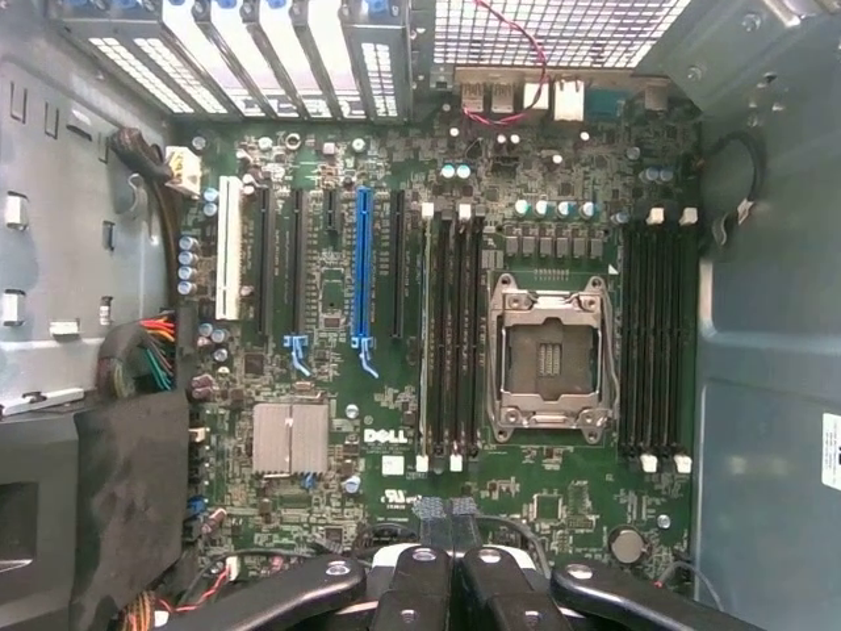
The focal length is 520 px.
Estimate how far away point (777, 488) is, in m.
0.250
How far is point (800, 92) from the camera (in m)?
0.239
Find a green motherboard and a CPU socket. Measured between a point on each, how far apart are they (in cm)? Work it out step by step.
Green motherboard: at (377, 242), depth ≈ 32.6 cm
CPU socket: at (547, 341), depth ≈ 32.2 cm
Difference in the image plane ≈ 12.2 cm
Depth difference = 32.6 - 32.2 = 0.4 cm
Distance = √(difference in the image plane² + depth difference²) = √(12.2² + 0.4²) = 12.2 cm
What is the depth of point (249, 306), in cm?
32.5
